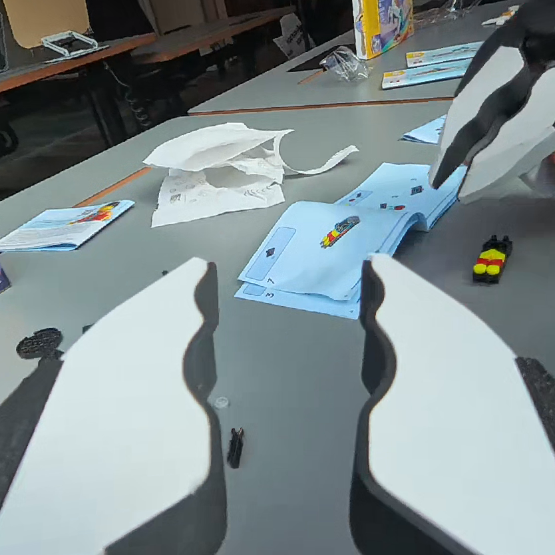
**Question:** which of pixel (329, 178) and pixel (323, 416) does the camera see from farther away
**Answer:** pixel (329, 178)

**Question:** Next, the distance between pixel (550, 512) and pixel (387, 2).
**Answer:** 121.3 cm

**Question:** How much distance separates the camera from pixel (550, 512)?
**Answer:** 6.5 cm

**Question:** Say how far pixel (329, 178) is from pixel (323, 416).
**Answer:** 34.6 cm

**Question:** Compute the depth of pixel (332, 130) in camera coordinates.
**Answer:** 72.3 cm

**Question:** Answer this for the image: pixel (227, 552) closer to the camera than pixel (387, 2)?
**Answer:** yes

**Question:** Work out how far pixel (314, 30) is from the camera's viewpoint.
**Answer:** 446.6 cm

